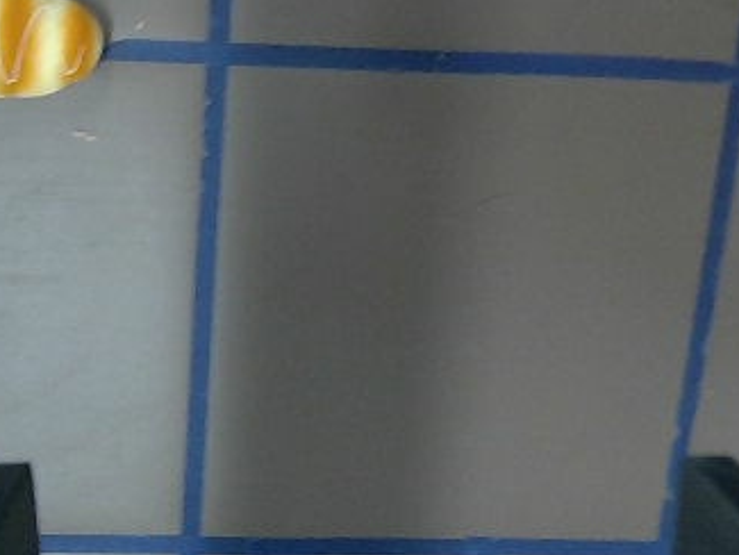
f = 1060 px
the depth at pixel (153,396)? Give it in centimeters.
50.0
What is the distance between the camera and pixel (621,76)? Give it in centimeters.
49.1
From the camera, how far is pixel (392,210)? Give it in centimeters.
49.3
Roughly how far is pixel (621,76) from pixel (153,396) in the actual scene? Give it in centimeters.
26.2
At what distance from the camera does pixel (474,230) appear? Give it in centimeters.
50.0
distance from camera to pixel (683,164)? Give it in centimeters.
50.6
